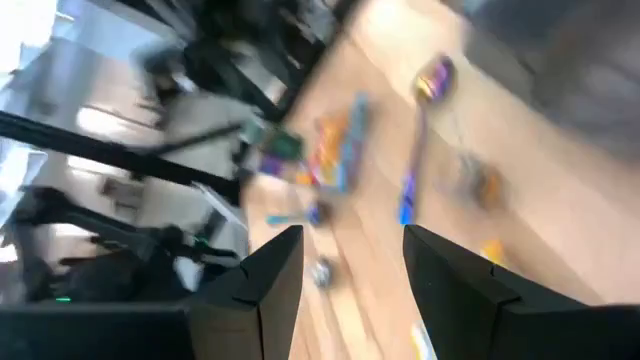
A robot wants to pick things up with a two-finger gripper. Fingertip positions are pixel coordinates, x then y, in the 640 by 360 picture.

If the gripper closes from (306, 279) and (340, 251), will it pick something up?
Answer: Yes

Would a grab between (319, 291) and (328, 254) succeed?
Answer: Yes

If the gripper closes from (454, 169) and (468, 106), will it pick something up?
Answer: No

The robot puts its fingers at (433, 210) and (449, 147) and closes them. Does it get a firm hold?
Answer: No

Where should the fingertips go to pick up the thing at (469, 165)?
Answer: [[459, 161], [513, 206]]

